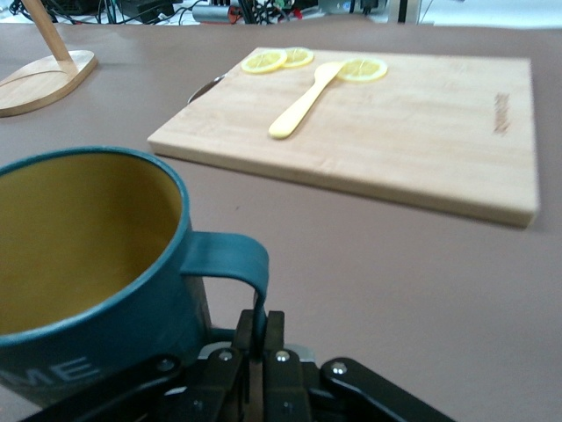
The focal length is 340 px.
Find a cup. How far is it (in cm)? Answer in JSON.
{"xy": [104, 259], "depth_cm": 15.3}
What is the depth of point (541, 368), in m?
0.164
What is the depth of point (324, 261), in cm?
22.5
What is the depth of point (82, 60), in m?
0.561
